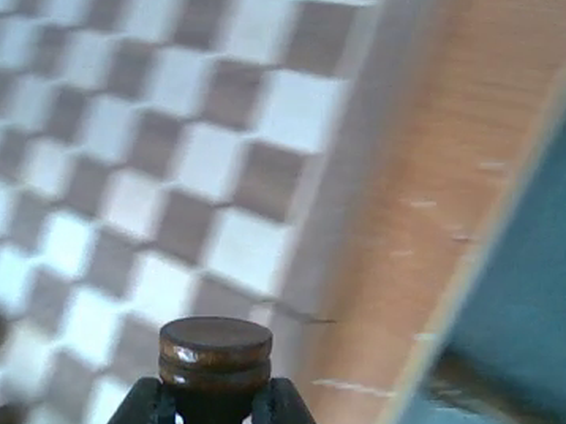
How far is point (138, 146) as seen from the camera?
28.5 cm

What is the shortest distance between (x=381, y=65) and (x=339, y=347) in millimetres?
106

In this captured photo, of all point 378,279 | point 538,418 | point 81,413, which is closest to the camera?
point 538,418

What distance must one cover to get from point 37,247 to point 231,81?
0.438 feet

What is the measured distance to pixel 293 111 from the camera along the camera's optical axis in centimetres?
25.1

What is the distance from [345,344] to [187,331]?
0.156m

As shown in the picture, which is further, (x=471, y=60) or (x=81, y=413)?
(x=81, y=413)

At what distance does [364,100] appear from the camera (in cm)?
23.7

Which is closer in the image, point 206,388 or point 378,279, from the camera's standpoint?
point 206,388

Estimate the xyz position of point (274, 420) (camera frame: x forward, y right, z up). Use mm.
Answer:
(75, -1, -25)

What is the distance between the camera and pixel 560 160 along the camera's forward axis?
0.736 feet

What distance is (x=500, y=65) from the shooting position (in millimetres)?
241

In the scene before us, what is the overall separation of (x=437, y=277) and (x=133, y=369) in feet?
0.433

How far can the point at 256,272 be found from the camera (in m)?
0.246

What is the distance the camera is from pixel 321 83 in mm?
247

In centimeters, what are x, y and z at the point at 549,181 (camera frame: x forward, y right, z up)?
(22.5, 9.1, 1.1)

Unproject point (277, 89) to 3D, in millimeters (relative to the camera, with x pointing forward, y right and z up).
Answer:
(256, -3, 51)

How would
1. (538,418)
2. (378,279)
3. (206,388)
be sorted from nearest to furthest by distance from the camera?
1. (206,388)
2. (538,418)
3. (378,279)

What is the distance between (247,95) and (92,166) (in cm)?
9.1

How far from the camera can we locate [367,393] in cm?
24.4

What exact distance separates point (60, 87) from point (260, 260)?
15.7cm

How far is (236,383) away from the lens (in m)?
0.081

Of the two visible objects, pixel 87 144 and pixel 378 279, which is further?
pixel 87 144
